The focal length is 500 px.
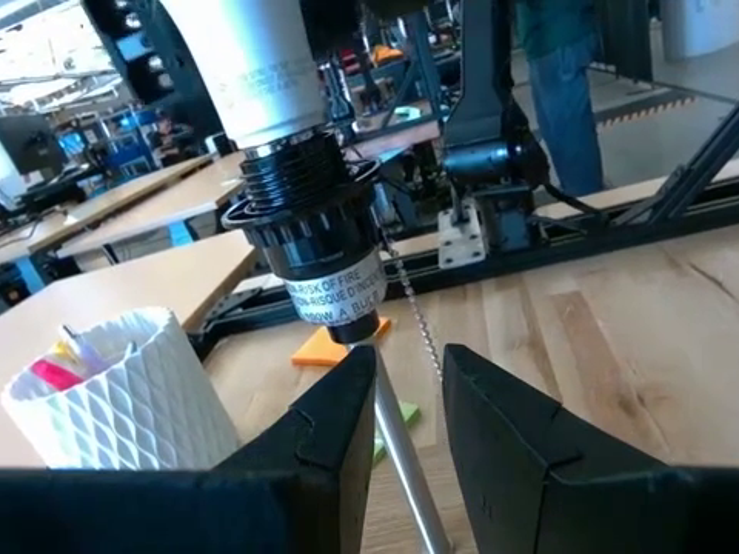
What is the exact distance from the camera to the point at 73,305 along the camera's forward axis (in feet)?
3.43

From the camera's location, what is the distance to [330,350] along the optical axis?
18.95 inches

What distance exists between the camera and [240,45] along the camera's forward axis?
148 mm

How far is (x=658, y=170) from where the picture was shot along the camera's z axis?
2517 mm

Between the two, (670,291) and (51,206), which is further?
(51,206)

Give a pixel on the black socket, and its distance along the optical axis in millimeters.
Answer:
[322,254], 167 millimeters

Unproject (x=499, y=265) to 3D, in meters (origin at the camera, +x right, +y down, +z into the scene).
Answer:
(0.136, -0.012, 0.521)

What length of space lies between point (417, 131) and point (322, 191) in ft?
5.60

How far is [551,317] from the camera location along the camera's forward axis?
427mm

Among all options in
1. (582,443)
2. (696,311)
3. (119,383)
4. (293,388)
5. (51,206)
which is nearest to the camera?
(582,443)

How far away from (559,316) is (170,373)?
31.2cm

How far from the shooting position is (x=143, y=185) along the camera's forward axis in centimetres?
271.0

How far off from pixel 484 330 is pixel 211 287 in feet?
1.82

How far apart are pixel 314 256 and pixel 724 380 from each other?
0.930ft

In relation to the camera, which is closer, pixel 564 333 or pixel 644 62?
pixel 564 333

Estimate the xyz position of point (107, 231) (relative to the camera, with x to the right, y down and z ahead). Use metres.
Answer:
(-1.061, -0.183, 2.004)

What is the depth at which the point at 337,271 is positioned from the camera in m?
0.17

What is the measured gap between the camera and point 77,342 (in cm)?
37.3
